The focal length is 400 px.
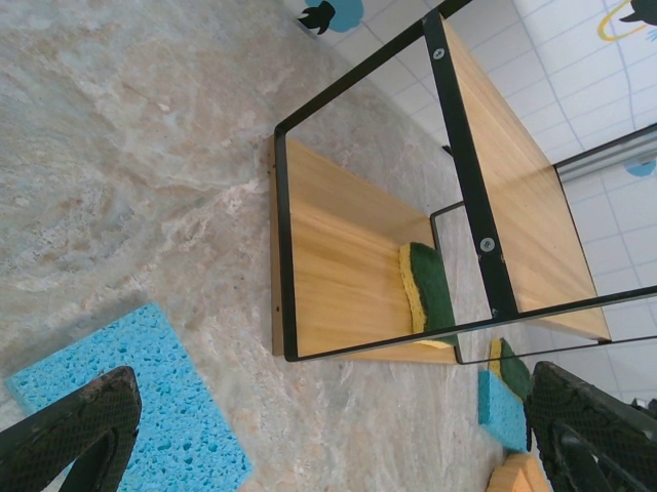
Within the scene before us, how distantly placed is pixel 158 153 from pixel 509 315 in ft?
0.792

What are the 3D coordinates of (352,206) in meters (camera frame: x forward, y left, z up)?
(0.420, -0.026, 0.043)

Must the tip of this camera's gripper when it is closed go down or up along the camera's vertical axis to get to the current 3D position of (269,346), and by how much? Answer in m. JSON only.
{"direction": "down", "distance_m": 0.041}

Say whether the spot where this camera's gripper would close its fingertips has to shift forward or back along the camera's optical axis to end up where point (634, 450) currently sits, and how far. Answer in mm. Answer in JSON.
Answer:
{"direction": "back", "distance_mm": 32}

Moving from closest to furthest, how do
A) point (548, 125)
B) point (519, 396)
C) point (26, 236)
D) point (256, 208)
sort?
point (26, 236)
point (256, 208)
point (519, 396)
point (548, 125)

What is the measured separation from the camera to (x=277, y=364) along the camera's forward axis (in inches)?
11.82

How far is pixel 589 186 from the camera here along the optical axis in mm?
840

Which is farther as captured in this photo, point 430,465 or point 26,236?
point 430,465

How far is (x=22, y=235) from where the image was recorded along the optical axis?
0.662 ft

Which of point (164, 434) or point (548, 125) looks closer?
point (164, 434)

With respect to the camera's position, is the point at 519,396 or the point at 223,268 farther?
the point at 519,396

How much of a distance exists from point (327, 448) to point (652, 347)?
70.0 cm

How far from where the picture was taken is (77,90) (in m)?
0.246

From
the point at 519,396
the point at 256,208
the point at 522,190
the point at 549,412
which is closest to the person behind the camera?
the point at 549,412

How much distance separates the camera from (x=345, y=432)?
0.332 metres

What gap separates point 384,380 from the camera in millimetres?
392

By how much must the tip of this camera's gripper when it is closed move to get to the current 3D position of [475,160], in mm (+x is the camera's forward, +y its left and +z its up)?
(123, -79, 81)

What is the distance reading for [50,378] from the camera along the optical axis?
0.182 metres

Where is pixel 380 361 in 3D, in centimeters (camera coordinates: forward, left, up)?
(39.5, -5.2, -11.1)

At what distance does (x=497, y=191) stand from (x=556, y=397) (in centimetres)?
16.6

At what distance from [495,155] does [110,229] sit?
23.9 cm

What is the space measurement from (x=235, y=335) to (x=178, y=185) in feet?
0.370

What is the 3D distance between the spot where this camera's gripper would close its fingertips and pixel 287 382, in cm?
21.9

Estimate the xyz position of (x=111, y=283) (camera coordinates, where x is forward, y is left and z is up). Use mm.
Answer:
(228, 123, -20)

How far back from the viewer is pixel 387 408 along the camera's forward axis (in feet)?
1.253

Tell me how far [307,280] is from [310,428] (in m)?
0.115

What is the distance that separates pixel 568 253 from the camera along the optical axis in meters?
0.354
